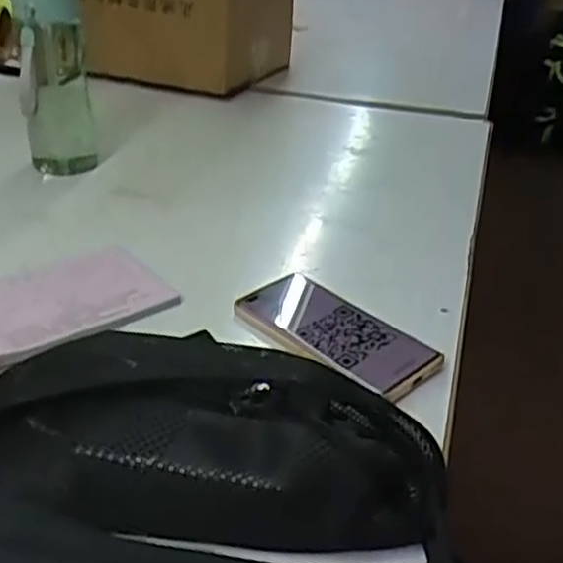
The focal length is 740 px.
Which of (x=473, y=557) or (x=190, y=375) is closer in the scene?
(x=190, y=375)

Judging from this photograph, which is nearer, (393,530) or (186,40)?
(393,530)

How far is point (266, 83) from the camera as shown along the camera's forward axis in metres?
1.155

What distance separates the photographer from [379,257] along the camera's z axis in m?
1.017

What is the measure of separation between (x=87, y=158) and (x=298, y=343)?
0.414 metres

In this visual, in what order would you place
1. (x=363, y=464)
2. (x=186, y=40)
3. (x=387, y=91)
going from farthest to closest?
(x=387, y=91) → (x=186, y=40) → (x=363, y=464)

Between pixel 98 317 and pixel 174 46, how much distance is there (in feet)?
1.956

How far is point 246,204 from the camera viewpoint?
33.55 inches

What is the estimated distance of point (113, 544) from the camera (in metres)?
0.394

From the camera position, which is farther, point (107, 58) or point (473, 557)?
point (473, 557)

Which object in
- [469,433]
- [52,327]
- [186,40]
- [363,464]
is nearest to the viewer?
[363,464]

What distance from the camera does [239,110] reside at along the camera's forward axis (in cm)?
112.3

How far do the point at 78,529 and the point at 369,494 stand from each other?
0.509 feet

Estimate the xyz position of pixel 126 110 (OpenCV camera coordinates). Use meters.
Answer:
(-0.210, -0.231, 1.023)

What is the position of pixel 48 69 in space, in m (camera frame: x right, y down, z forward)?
(-0.241, -0.219, 0.789)

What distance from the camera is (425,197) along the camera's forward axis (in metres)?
1.058

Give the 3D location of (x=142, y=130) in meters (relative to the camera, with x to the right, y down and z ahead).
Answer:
(-0.190, -0.208, 1.040)

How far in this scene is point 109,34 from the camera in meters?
1.087

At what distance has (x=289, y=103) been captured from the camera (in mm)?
1134

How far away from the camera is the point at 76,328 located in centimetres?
57.1

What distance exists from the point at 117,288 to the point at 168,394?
23.8cm

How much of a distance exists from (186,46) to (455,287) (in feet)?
1.878

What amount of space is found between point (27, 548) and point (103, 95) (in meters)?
0.737
